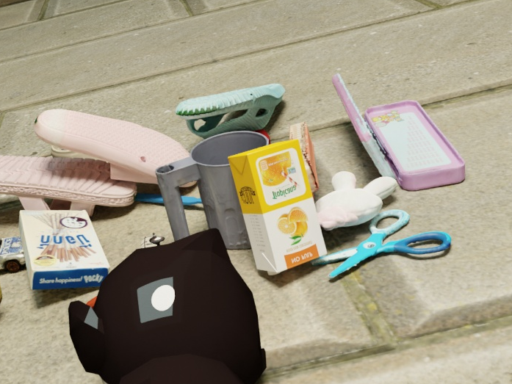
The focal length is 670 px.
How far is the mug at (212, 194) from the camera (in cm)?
72.3
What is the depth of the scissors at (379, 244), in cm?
65.3
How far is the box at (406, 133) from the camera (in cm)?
82.7
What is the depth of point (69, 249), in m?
0.744
